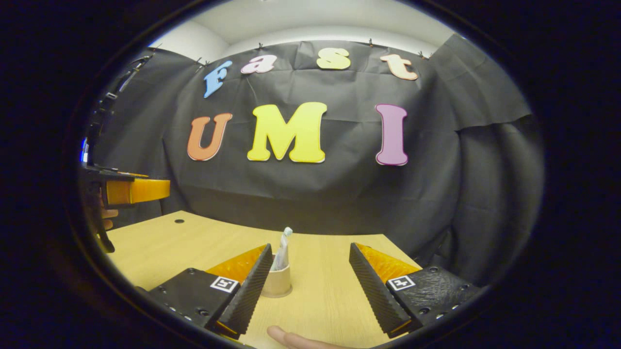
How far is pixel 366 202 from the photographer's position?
2.049 feet

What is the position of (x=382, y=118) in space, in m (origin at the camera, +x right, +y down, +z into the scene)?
(0.300, -0.292, 0.575)

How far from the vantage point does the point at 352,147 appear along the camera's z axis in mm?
610

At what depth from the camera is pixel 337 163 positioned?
2.048 ft

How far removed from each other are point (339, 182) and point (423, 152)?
16.90 inches

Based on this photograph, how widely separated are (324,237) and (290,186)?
29.7cm

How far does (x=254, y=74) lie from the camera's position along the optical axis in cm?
69.1

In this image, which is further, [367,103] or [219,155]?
[219,155]

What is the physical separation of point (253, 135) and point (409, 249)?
1.018 meters

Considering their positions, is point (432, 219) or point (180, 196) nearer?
point (432, 219)

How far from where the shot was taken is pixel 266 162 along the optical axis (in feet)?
2.222

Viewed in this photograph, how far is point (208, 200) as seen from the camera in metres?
0.677

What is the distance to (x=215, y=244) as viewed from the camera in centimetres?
45.0

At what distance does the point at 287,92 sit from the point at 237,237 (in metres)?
0.810

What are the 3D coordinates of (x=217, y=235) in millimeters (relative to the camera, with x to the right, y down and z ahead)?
(-408, 275, 531)

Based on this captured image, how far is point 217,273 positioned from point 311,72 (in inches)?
37.91

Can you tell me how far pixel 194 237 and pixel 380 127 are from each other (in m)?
0.937

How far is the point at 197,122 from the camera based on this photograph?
0.726 meters

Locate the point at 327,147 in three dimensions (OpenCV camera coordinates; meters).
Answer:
(0.064, -0.150, 0.637)

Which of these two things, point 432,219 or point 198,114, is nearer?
point 432,219

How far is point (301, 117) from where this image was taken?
2.160ft
